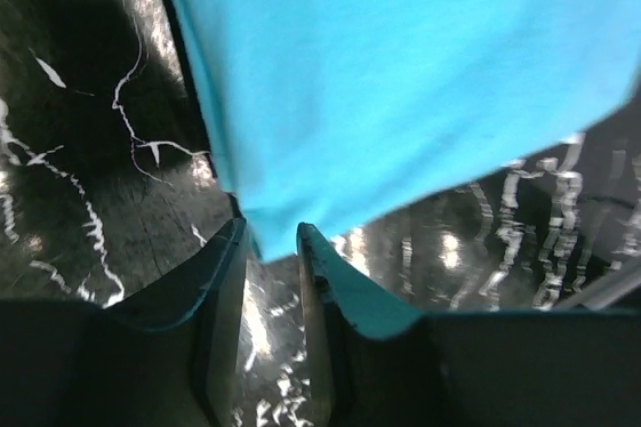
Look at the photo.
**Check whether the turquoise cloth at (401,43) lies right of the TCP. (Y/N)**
Y

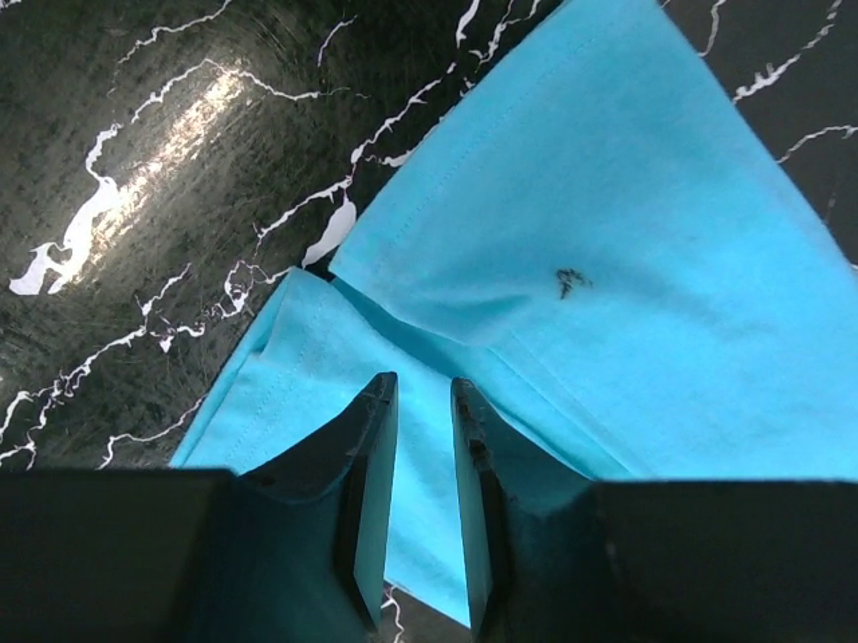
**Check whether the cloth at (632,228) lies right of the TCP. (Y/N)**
Y

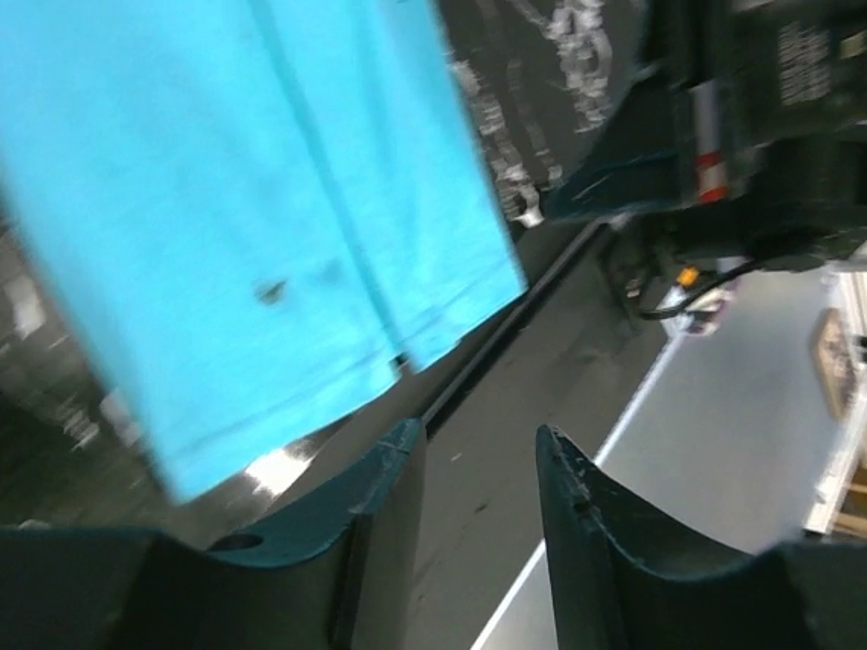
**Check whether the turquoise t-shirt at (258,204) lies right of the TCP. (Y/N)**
N

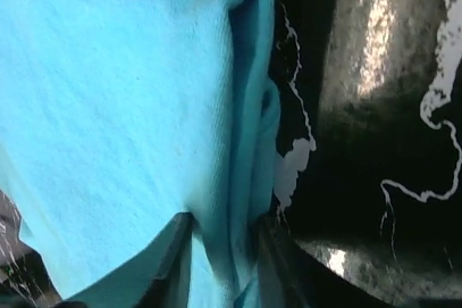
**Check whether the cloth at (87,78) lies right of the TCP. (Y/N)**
N

